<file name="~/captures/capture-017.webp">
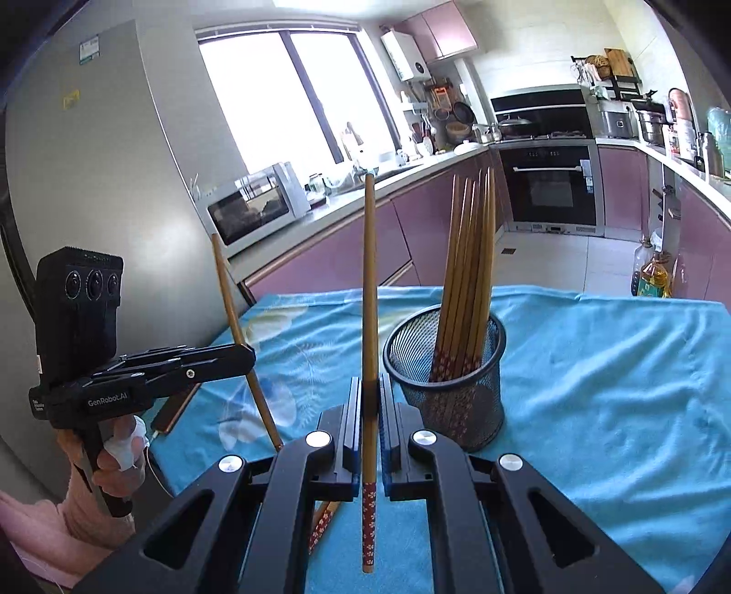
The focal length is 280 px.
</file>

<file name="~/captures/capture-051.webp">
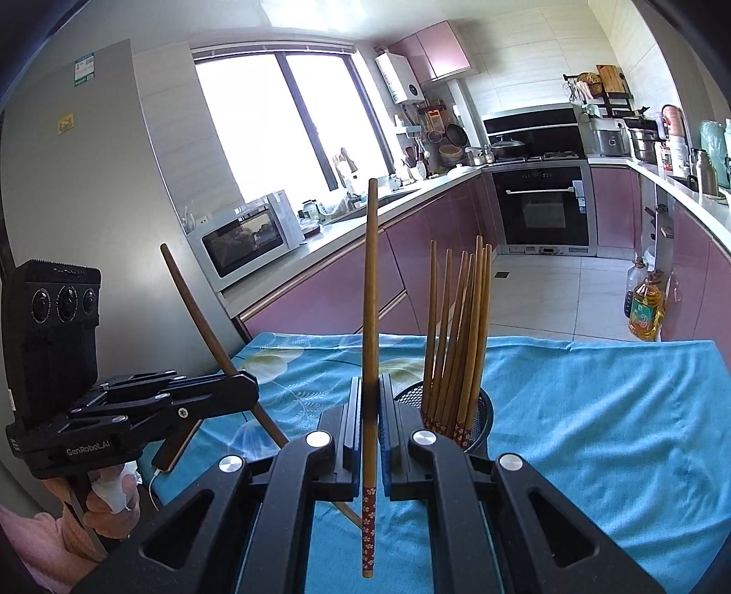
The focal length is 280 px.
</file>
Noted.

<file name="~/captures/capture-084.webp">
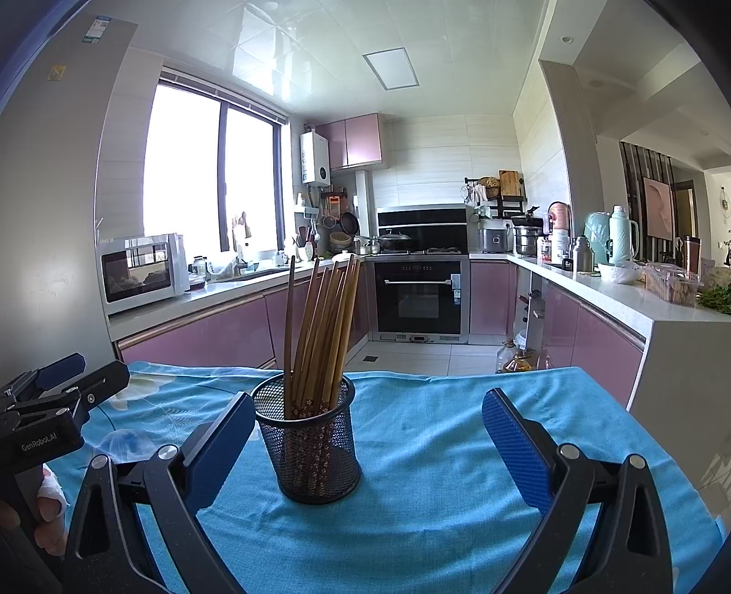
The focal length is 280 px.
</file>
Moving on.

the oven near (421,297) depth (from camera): 2.46 meters
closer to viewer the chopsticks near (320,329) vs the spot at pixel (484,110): the chopsticks near (320,329)
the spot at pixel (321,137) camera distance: 2.44 meters
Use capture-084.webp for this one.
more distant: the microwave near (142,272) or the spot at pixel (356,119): the spot at pixel (356,119)
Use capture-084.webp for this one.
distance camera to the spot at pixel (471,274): 2.24 meters
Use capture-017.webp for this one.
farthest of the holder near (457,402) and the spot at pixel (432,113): the spot at pixel (432,113)
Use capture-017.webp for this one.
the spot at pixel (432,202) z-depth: 1.40 meters
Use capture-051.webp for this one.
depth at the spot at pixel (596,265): 1.60 meters
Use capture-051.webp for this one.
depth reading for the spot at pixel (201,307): 0.61 meters
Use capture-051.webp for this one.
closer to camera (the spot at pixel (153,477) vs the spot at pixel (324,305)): the spot at pixel (153,477)
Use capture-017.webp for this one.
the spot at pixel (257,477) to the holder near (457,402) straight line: 0.14 meters
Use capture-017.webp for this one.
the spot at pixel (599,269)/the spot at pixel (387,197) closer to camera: the spot at pixel (387,197)
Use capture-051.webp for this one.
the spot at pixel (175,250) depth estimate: 0.55 meters
